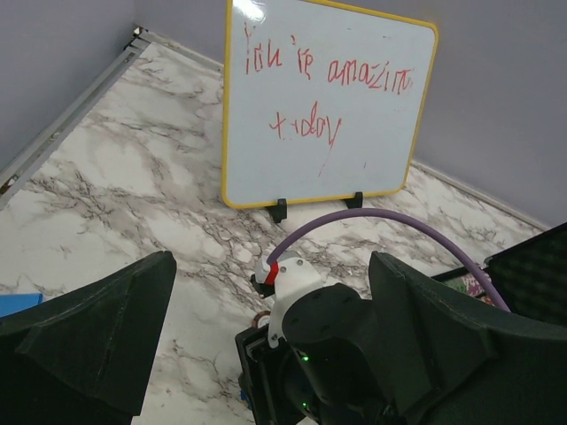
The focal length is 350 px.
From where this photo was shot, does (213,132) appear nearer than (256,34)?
No

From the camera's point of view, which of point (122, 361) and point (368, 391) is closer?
point (122, 361)

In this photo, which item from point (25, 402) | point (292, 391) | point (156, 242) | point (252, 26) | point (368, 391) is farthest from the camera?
point (156, 242)

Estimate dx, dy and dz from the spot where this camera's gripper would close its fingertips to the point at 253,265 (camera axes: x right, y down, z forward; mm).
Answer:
(-39, 50, 344)

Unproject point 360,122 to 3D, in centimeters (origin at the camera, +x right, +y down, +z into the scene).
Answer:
(11.5, -14.8, 54.3)

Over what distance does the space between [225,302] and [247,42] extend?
0.328 metres

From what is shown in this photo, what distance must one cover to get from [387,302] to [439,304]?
3.6 cm

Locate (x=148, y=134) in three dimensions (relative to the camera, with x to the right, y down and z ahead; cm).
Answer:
(-21.4, -12.8, 53.6)

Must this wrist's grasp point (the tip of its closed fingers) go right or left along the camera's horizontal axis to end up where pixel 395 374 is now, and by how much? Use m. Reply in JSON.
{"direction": "right", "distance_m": 0.043}

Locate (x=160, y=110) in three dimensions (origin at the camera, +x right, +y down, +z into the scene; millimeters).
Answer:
(-207, -175, 568)

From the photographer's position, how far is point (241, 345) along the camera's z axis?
0.313m

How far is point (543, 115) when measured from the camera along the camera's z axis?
2.032ft

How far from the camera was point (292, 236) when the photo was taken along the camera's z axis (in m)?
0.291

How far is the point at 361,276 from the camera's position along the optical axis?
55.2 cm

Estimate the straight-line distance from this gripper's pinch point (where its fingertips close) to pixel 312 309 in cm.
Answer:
10.4

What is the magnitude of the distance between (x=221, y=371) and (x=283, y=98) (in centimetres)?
35.6

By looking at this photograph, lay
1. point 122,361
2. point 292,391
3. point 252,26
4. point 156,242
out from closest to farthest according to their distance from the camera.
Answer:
point 122,361, point 292,391, point 252,26, point 156,242

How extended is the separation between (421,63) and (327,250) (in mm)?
334

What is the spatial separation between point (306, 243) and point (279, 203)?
0.080 metres

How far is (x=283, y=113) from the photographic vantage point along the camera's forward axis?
47.9cm

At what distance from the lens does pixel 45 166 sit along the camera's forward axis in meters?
0.451

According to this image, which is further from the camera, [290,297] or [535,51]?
[535,51]

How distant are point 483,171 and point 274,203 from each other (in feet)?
1.662

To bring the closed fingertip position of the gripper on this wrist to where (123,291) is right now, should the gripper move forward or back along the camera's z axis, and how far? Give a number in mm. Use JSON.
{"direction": "back", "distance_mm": 47}

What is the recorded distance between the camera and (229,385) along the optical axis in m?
0.404

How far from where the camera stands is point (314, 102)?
0.494 meters

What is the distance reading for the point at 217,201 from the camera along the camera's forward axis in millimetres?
522
